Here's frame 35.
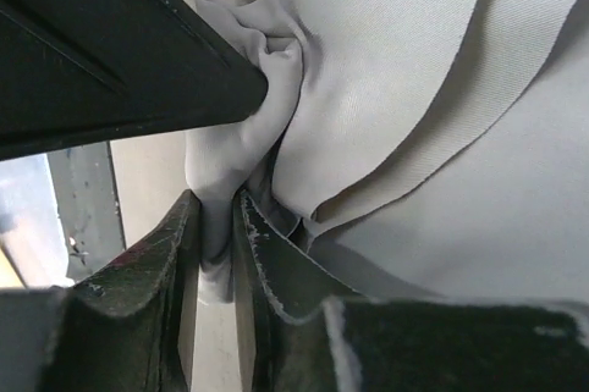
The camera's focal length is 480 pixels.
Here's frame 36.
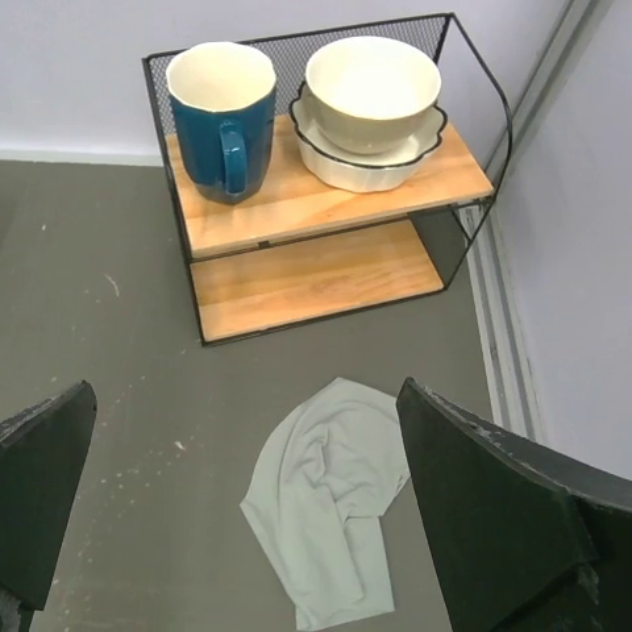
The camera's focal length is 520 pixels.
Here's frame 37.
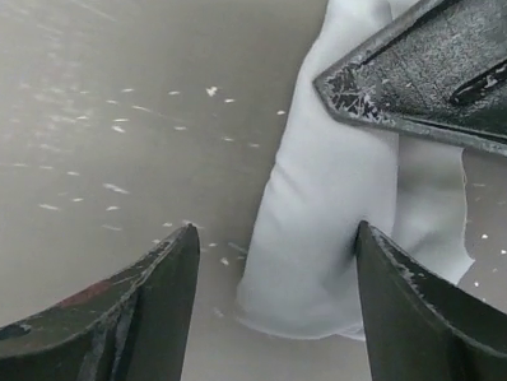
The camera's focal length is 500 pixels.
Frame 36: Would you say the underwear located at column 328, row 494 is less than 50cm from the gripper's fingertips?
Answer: yes
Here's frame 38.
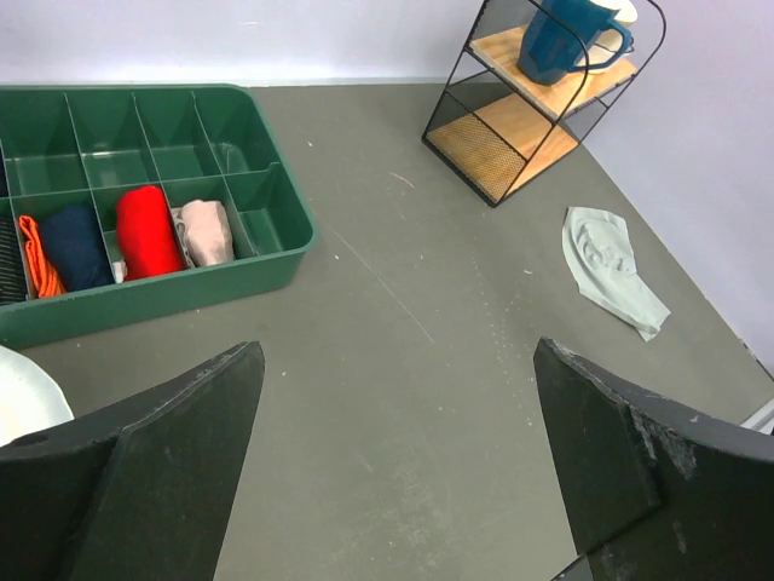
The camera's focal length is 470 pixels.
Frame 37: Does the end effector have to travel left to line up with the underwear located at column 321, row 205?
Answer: no
